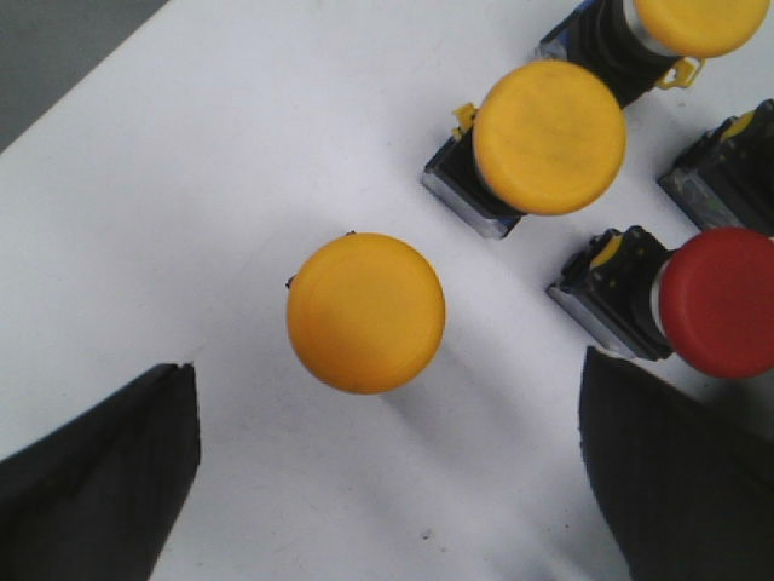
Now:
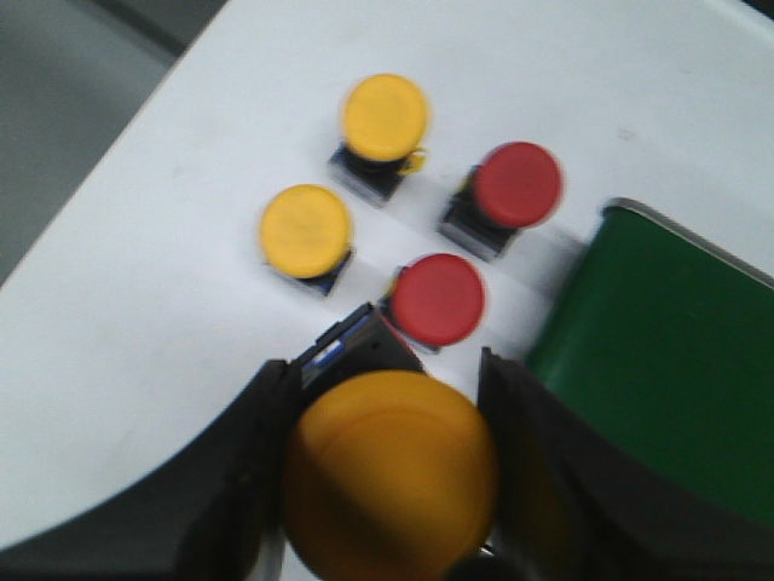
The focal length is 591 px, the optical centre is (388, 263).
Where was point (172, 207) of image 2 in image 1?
[306, 54]
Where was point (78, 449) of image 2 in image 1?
[121, 355]
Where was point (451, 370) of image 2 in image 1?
hidden
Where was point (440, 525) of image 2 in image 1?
out of view
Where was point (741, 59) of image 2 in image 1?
out of view
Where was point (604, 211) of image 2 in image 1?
out of view
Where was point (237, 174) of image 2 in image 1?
[404, 30]
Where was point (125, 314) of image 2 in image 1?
[215, 188]
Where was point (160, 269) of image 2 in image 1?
[273, 138]
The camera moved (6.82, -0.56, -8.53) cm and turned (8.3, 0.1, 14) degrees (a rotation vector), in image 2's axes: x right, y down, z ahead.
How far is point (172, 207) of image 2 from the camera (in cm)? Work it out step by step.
Same point in image 1: (306, 54)
Lens distortion: small
Without the rotation = (306, 54) rotated by (-8.3, -0.1, -14) degrees = (272, 170)
Shift in x = 272 − 172 = 100 px
Pixels from centre = 272 − 388 = -116 px
Depth = (focal length × move right − pixels from centre × move ahead) / shift = (591 × 6.82 − (-116) × (-8.53)) / 100 = (4030.62 − 989.48) / 100 = 3041.14 / 100 = 30.4 cm
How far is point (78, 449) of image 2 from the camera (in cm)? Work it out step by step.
Same point in image 1: (121, 355)
Lens distortion: small
Without the rotation = (121, 355) rotated by (-8.3, -0.1, -14) degrees = (151, 510)
Shift in x = 151 − 78 = 73 px
Pixels from centre = 151 − 388 = -237 px
Depth = (focal length × move right − pixels from centre × move ahead) / shift = (591 × 6.82 − (-237) × (-8.53)) / 73 = (4030.62 − 2021.61) / 73 = 2009.01 / 73 = 27.5 cm
